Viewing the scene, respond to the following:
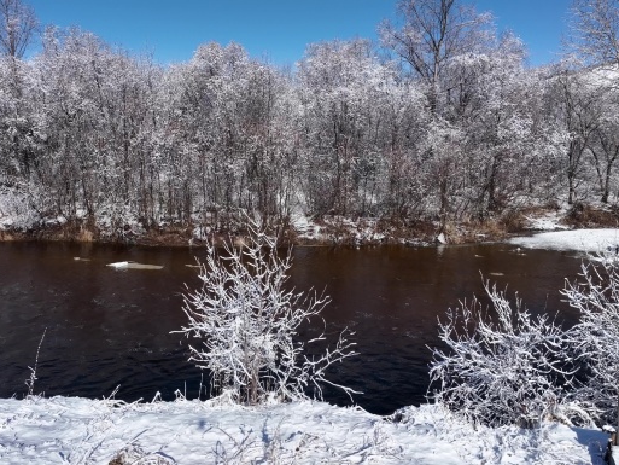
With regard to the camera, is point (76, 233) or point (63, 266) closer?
point (63, 266)

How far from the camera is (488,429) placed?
649 centimetres

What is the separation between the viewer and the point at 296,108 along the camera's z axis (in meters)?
32.6

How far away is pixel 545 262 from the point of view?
73.4 feet

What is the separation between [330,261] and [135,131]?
14.3m

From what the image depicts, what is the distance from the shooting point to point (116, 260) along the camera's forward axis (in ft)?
73.0

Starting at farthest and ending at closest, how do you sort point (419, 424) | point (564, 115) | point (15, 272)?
point (564, 115), point (15, 272), point (419, 424)

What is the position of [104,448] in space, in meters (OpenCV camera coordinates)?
(-2.18, 2.30, 4.99)

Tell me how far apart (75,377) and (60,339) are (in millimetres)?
2511

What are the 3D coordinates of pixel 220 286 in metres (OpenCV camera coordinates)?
(-1.39, 0.84, 7.42)

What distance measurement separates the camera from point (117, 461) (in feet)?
15.6

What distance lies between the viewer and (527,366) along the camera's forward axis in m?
7.58

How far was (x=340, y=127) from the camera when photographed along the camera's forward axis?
30605 mm

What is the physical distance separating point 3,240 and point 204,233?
11.3m

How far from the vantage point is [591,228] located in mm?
29825

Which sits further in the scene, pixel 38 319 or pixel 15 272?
pixel 15 272

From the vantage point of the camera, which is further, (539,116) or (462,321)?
(539,116)

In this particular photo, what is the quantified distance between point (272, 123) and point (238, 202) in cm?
516

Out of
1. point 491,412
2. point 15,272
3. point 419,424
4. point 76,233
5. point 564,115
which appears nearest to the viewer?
point 419,424

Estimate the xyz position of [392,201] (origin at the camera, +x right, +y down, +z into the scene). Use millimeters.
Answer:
(5031, -1918, 29929)

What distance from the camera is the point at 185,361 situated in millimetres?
11233

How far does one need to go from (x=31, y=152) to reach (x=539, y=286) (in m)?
27.9

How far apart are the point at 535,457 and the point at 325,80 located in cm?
2915
